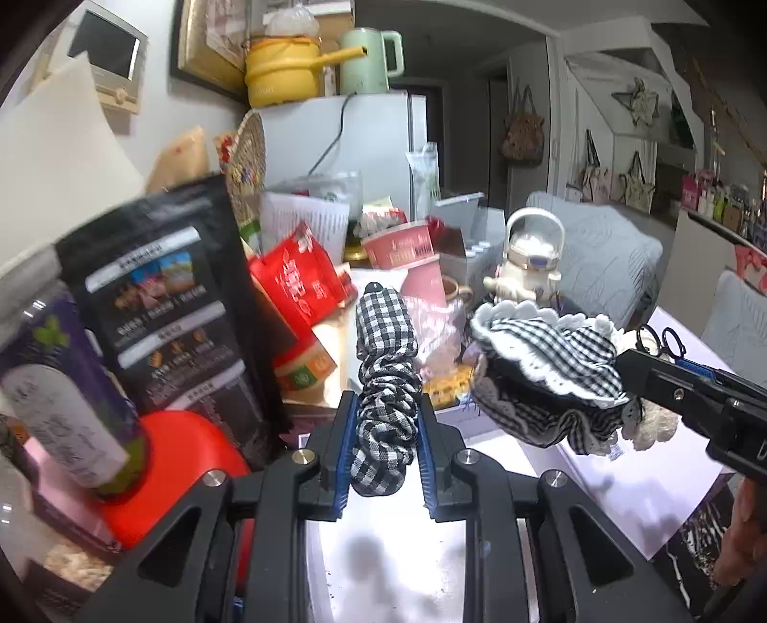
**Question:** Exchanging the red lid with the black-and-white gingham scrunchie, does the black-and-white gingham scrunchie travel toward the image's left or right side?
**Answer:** left

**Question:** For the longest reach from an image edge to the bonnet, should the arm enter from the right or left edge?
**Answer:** left

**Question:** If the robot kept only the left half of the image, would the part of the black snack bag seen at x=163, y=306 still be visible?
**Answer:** yes

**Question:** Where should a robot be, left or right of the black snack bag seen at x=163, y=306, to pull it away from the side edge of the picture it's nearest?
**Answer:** right

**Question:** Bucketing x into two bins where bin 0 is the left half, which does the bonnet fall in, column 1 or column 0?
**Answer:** column 1

